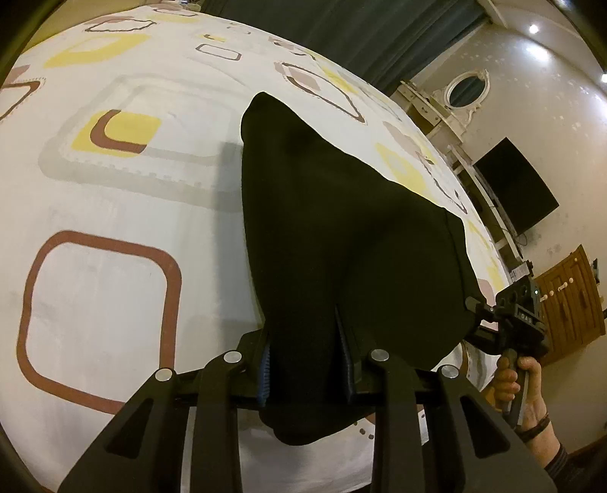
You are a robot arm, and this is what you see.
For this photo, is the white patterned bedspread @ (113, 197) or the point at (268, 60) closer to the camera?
the white patterned bedspread @ (113, 197)
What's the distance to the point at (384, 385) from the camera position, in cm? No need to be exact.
approx. 6 cm
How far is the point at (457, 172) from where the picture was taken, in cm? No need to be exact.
approx. 179 cm
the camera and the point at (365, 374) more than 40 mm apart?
yep
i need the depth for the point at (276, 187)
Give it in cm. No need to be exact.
approx. 13 cm
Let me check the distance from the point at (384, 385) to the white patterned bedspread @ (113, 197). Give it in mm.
approx. 187 mm
